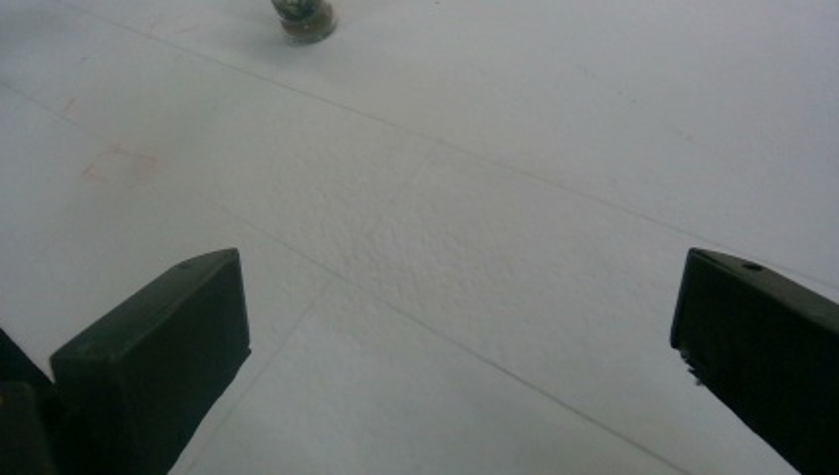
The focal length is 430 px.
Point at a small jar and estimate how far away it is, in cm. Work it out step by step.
Position in the image: (307, 20)
Opposite edges: (281, 21), (335, 21)
Span in the image = 335 − 281 = 54 px
True span ≈ 3.6 cm
Depth = focal length × true span / span in the image = 430 × 3.6 / 54 = 28.7 cm
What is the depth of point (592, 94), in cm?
23.8
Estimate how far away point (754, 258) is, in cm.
17.7
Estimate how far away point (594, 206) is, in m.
0.201
